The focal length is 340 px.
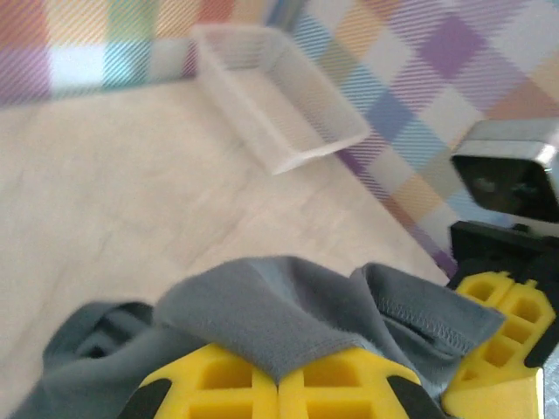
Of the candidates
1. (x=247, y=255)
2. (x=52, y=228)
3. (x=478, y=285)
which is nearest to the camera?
(x=478, y=285)

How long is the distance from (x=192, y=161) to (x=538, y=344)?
538 mm

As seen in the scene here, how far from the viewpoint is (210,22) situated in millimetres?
667

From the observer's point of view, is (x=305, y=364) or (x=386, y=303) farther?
(x=386, y=303)

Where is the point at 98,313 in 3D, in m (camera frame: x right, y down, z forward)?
(-0.195, 0.114, 0.376)

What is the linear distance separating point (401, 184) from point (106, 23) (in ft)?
2.162

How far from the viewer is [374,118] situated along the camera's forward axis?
778 mm

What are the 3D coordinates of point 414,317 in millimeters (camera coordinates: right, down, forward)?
(56, 43, 138)

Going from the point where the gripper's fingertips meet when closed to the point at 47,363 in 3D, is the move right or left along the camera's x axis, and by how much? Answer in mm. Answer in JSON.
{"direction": "left", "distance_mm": 223}

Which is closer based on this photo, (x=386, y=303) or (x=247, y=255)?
(x=386, y=303)

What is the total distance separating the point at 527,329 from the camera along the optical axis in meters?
0.140

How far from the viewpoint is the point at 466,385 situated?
139mm

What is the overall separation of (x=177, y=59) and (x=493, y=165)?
671 millimetres

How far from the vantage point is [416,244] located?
74.0 cm

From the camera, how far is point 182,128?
0.626 metres

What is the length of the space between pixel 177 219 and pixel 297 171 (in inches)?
11.16

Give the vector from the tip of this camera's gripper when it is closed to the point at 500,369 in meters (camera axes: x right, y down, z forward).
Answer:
(0.090, 0.028, 0.043)

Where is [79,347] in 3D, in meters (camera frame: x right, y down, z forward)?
(-0.205, 0.144, 0.357)

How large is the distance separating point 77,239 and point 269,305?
43.0cm

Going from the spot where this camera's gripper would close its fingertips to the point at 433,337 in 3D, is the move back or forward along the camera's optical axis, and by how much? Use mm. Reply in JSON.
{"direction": "forward", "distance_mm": 43}

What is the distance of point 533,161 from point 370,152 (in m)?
0.704

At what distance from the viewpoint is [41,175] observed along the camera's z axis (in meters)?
0.459

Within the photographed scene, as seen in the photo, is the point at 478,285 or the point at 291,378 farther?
the point at 478,285

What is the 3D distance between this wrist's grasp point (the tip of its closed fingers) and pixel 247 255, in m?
0.445

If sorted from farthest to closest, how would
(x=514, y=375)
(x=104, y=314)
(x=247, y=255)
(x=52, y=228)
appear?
1. (x=247, y=255)
2. (x=52, y=228)
3. (x=104, y=314)
4. (x=514, y=375)

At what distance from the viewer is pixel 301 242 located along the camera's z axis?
599 mm

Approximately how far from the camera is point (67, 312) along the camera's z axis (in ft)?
1.258
